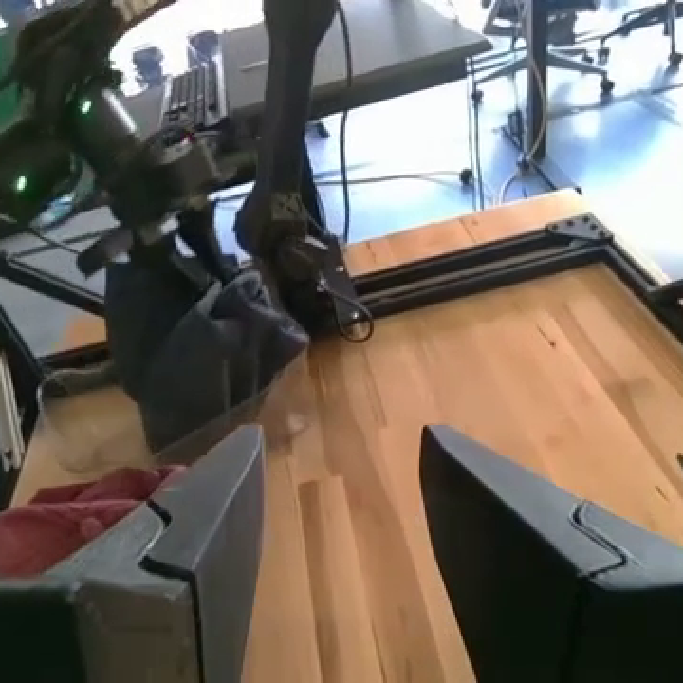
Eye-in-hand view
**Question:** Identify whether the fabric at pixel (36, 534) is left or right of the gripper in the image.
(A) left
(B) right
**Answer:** A

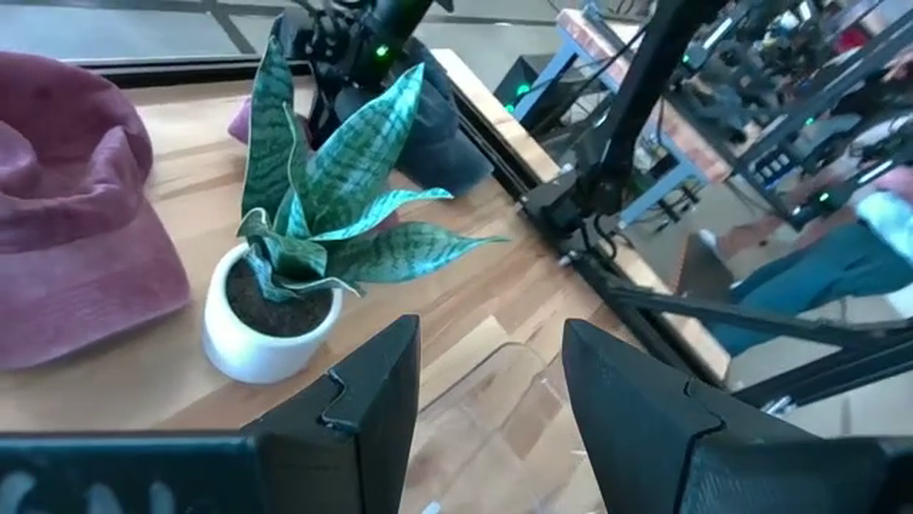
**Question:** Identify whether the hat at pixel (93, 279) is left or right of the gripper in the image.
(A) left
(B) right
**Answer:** A

